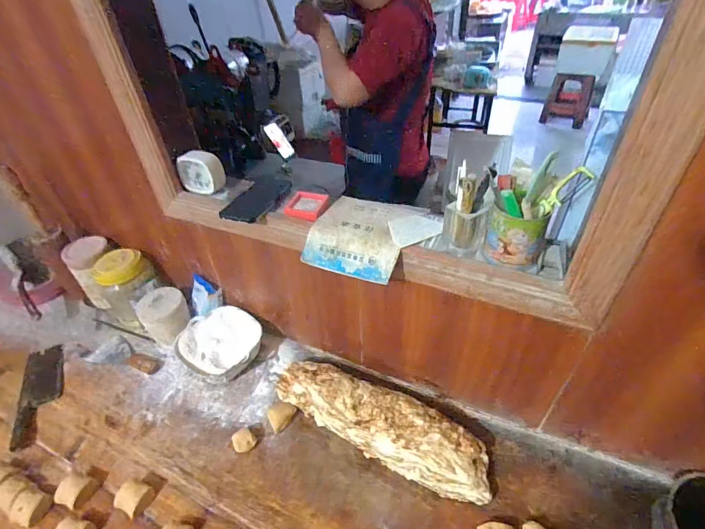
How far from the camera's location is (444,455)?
719mm

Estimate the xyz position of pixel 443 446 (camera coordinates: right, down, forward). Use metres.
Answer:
(0.168, 0.337, 0.723)

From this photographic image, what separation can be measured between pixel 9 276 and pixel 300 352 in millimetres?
789

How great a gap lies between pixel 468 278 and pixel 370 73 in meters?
0.889

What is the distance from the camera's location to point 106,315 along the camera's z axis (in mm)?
1087

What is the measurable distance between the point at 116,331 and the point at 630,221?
1.145 meters

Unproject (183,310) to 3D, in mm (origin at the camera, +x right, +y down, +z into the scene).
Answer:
(-436, 119, 1008)

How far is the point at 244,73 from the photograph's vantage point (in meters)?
1.410

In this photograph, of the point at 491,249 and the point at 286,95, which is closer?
the point at 491,249

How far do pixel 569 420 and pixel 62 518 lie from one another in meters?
0.980

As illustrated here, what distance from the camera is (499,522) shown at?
65.7 centimetres

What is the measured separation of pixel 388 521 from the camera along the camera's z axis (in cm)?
72.1

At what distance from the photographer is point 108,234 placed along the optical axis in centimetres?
103.2

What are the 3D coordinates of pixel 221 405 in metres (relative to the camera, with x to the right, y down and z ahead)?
(-0.300, 0.323, 0.893)

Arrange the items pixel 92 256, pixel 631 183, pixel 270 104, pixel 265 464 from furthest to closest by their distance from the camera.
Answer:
pixel 270 104 > pixel 92 256 > pixel 265 464 > pixel 631 183

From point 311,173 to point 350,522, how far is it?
1243 mm

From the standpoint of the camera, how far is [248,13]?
1806 mm

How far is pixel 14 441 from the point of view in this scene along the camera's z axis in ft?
2.753

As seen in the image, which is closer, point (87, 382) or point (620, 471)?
point (620, 471)

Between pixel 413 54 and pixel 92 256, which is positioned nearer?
pixel 92 256

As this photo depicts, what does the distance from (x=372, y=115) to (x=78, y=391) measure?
1.150 metres

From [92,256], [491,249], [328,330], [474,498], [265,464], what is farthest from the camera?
[92,256]

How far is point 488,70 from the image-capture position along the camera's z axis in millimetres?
2102
